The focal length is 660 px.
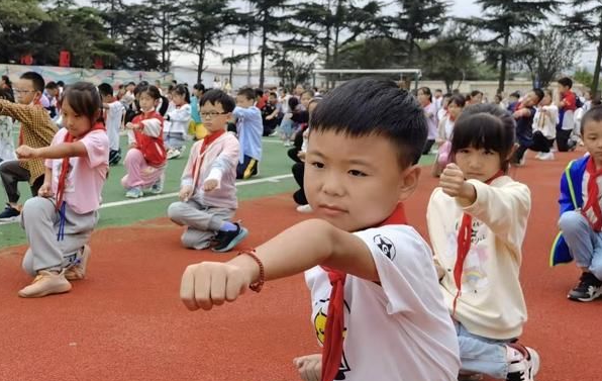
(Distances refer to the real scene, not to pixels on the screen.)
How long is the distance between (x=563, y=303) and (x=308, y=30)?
42.4 metres

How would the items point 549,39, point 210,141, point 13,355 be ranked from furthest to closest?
1. point 549,39
2. point 210,141
3. point 13,355

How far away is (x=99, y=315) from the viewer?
12.7 feet

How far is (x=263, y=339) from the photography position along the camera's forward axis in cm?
360

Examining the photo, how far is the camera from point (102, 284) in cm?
452

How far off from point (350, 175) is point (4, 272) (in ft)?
12.9

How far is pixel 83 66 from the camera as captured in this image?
4032 cm

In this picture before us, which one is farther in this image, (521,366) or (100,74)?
(100,74)

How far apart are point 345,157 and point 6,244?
15.6ft

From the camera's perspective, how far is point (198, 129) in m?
12.3

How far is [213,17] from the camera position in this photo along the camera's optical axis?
44788 mm

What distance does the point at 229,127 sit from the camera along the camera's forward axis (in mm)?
11295

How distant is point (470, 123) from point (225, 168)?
3.13 m

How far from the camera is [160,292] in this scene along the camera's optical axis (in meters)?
4.40

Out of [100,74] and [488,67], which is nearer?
[100,74]

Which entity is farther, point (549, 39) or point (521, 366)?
point (549, 39)

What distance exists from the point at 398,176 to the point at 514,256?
5.12ft

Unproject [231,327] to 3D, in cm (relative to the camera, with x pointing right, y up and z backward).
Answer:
(-40, -79, -376)

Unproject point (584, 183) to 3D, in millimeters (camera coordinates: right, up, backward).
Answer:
(1923, 48, -4508)

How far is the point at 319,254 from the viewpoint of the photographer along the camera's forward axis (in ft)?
4.02

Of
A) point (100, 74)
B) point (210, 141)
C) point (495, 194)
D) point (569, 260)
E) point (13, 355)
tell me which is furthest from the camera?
point (100, 74)

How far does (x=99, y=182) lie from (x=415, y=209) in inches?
167

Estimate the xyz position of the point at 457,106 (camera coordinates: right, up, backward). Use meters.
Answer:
(2.53, 1.36, -10.78)
